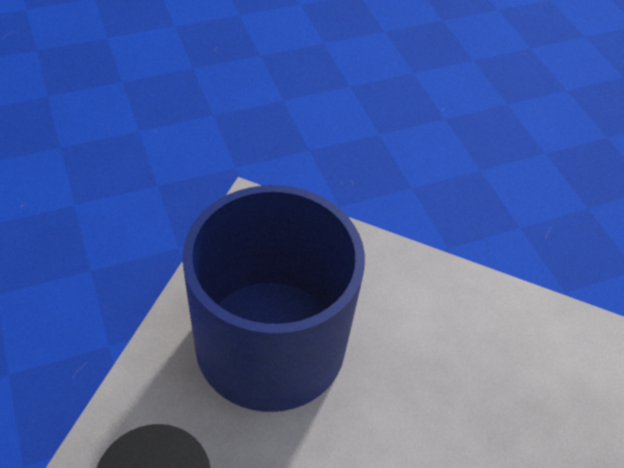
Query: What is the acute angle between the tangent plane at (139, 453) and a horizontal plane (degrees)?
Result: 0 degrees
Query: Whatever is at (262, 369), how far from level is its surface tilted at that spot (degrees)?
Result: 89 degrees
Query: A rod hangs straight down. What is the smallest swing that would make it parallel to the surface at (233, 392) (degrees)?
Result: 1 degree
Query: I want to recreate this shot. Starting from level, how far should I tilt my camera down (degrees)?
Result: 52 degrees
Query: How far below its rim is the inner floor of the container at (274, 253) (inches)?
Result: 2.4 in
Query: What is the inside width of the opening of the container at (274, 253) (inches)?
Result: 2.3 in
